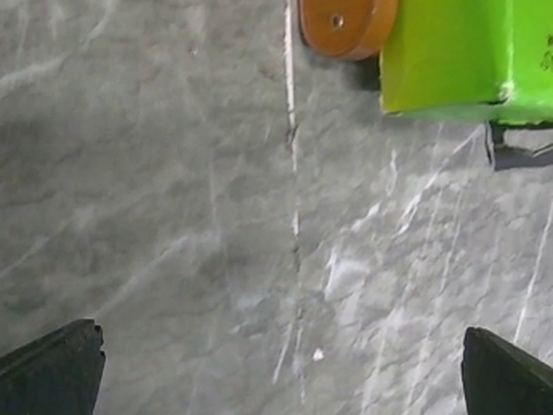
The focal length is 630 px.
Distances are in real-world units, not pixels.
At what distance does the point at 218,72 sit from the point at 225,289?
7.6 centimetres

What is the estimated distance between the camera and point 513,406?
0.351 feet

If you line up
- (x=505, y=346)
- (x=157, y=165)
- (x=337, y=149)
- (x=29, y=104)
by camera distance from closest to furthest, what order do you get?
1. (x=505, y=346)
2. (x=29, y=104)
3. (x=157, y=165)
4. (x=337, y=149)

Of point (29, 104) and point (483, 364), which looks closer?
point (483, 364)

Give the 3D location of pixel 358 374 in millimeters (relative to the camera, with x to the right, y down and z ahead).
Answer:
(36, 73, 269)

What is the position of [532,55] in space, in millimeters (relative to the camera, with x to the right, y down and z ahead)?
(79, -47, 194)

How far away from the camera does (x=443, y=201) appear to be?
29.2 cm

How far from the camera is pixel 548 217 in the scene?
1.134 feet

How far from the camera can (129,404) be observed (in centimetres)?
20.9

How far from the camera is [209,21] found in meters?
0.218

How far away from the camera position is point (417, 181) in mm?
282

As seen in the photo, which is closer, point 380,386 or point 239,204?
point 239,204

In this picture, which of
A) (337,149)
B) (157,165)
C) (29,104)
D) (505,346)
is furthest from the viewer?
(337,149)

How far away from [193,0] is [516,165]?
0.423 ft

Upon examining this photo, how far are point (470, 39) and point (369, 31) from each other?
3.4 cm

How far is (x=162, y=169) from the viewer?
0.212m

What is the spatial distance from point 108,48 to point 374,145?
0.380 ft

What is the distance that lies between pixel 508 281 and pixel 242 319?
0.547 ft

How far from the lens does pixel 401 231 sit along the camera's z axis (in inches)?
10.95

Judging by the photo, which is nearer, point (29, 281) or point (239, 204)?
point (29, 281)

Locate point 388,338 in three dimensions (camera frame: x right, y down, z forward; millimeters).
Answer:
(51, 60, 278)

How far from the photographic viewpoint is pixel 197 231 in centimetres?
22.0

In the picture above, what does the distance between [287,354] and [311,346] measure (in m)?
0.012
